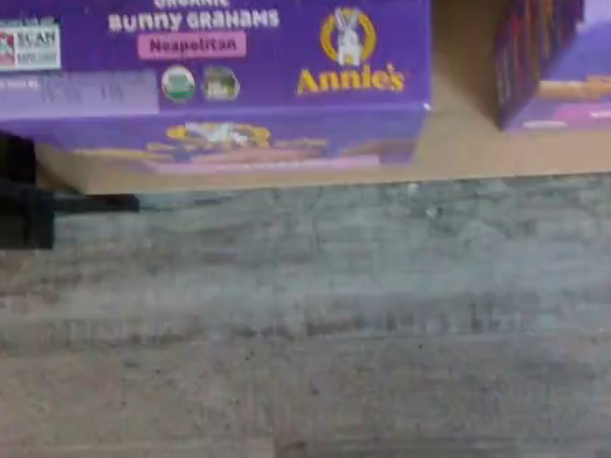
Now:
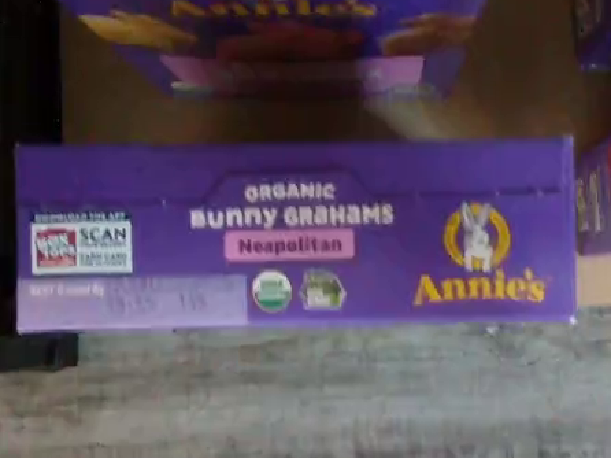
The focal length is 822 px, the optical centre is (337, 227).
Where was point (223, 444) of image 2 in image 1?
[187, 319]
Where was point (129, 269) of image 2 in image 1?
[58, 66]
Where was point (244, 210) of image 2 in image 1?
[154, 15]
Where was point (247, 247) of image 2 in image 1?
[157, 47]
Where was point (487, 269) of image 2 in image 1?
[356, 63]
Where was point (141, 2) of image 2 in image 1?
out of view
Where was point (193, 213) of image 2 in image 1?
[111, 18]
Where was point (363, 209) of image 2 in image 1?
[253, 14]
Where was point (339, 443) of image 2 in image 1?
[291, 317]
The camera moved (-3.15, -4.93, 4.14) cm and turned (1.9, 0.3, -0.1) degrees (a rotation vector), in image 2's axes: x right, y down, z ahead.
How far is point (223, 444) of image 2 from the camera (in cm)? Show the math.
Match in image 1: (187, 319)
Lens distortion: small
With the camera's turn undone = (187, 319) rotated by (-1.9, -0.3, 0.1) degrees = (182, 347)
Disparity in y = 347 − 444 = -97 px
Pixels from centre = 347 − 227 = 120 px
Depth = (focal length × move down − pixels from centre × move ahead) / disparity = (822 × (-4.93) − 120 × 4.14) / (-97) = (-4052.46 − 496.8) / (-97) = -4549.26 / (-97) = 46.9 cm
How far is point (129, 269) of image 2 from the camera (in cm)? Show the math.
Match in image 1: (58, 66)
Lens distortion: small
With the camera's turn undone = (58, 66) rotated by (-1.9, -0.3, 0.1) degrees = (55, 93)
Disparity in y = 93 − 269 = -176 px
Pixels from centre = 93 − 227 = -134 px
Depth = (focal length × move down − pixels from centre × move ahead) / disparity = (822 × (-4.93) − (-134) × 4.14) / (-176) = (-4052.46 − (-554.76)) / (-176) = -3497.7 / (-176) = 19.9 cm
